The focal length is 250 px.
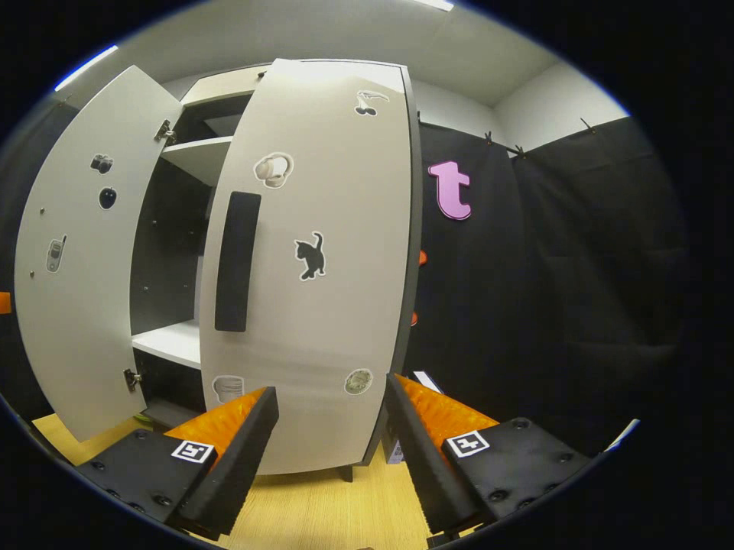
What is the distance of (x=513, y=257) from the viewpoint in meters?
0.93

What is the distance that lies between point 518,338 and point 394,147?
1.01m

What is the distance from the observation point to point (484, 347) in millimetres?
906

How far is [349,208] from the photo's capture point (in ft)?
1.11

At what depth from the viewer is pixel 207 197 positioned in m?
0.59

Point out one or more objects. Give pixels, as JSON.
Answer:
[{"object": "dark handle", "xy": [235, 260]}]

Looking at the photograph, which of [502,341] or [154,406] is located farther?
[502,341]

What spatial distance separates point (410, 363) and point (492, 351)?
374mm

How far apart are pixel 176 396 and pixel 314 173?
67.6cm

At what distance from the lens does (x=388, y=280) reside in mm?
350

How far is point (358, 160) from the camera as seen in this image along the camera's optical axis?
1.122 ft

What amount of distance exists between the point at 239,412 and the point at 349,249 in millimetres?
277

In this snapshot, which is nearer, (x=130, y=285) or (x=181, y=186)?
(x=130, y=285)

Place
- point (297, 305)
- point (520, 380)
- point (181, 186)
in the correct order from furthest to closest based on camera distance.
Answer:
point (520, 380) → point (181, 186) → point (297, 305)

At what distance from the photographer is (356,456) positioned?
34.6 cm

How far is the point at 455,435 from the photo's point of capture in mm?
75

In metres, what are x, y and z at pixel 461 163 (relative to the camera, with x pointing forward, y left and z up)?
(0.951, -0.452, 0.565)

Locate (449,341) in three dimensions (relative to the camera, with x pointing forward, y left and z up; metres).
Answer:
(0.900, -0.334, -0.293)
